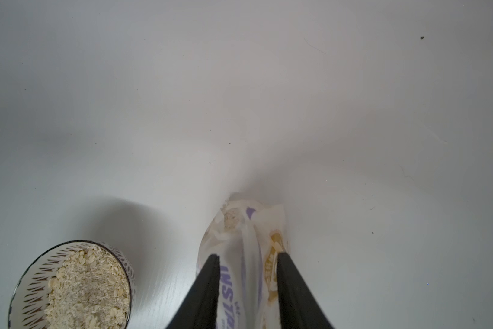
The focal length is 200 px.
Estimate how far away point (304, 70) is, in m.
0.318
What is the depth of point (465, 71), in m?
0.330
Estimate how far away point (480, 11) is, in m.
0.356
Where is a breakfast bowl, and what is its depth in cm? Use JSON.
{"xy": [41, 312], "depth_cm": 21.4}
